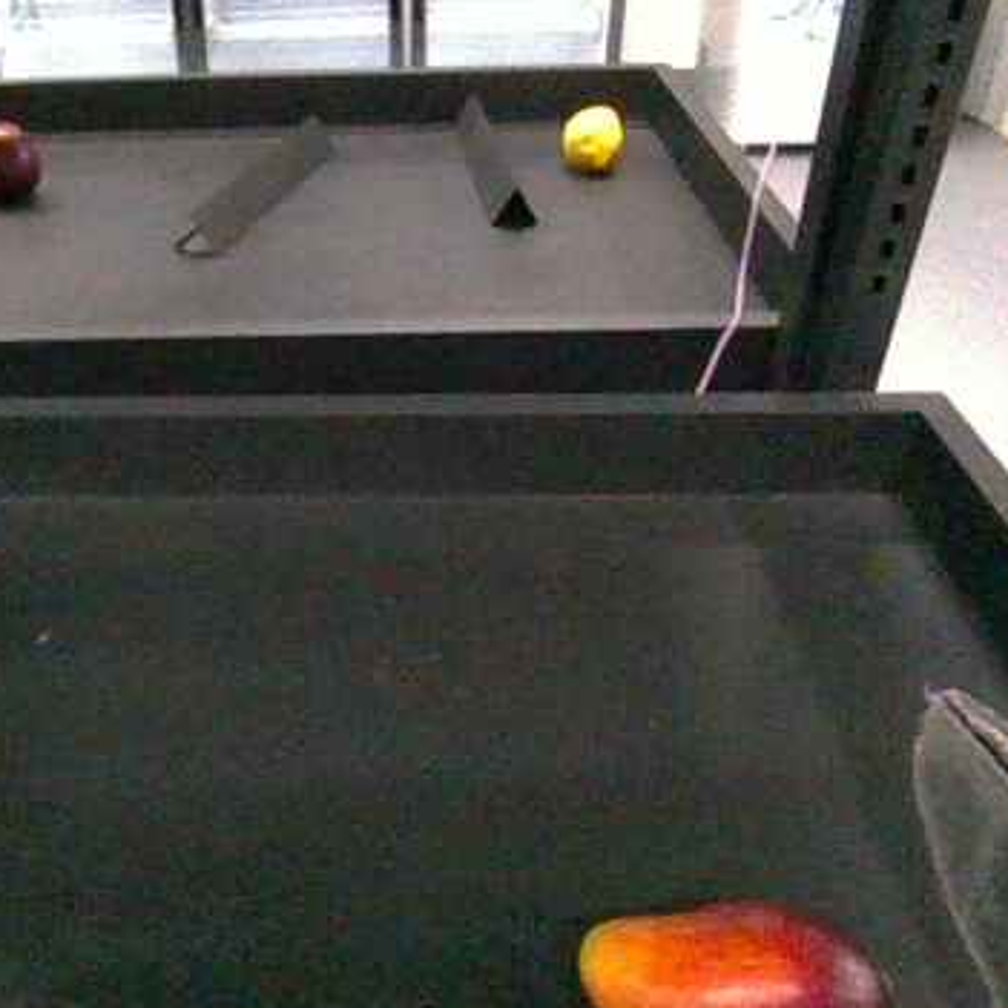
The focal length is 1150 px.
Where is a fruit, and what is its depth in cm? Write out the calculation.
Location: (730, 983)
Endpoints: (584, 989), (885, 989)
Apparent size = 885 - 584 = 301 px
Physical size ~ 12.2 cm
Depth = focal length * physical size / apparent size = 1150 * 12.2 / 301 = 46.6 cm
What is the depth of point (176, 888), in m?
0.56
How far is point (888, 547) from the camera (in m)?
0.78
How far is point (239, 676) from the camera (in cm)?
68.2
